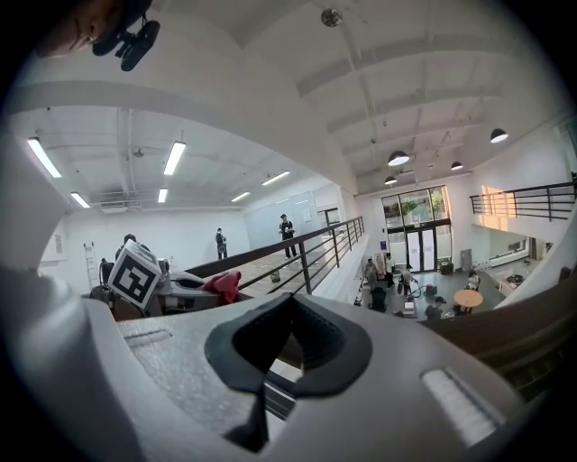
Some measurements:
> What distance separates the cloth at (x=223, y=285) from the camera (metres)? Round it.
0.2 m
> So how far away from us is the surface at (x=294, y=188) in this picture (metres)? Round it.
5.4 m
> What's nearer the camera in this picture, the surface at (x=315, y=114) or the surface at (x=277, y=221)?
the surface at (x=315, y=114)
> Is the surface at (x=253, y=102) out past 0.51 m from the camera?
yes
